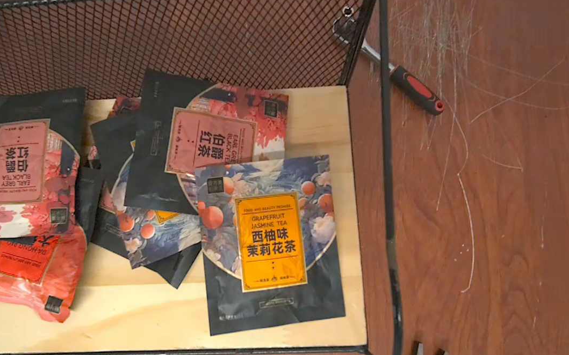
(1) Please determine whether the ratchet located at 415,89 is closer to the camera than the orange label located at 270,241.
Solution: no
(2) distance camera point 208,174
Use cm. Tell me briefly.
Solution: Around 21.3 cm.
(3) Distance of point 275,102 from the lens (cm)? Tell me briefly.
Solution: 23.3 cm, roughly.
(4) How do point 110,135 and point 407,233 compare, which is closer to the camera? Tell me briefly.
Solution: Pretty sure it's point 110,135.
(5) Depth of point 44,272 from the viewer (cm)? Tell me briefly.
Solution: 20.1 cm or so.
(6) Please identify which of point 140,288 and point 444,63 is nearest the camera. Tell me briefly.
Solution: Point 140,288 is closest.
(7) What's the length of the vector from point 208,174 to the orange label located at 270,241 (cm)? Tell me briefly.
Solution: My estimate is 5.3 cm.
